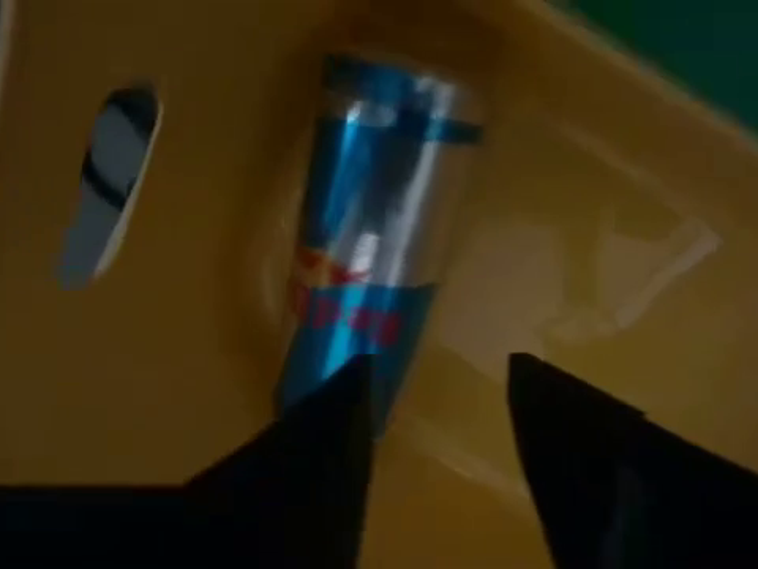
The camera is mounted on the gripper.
the blue can at pixel 360,260 L/R = left
axial distance tip to the blue can at pixel 360,260 = 63 millimetres
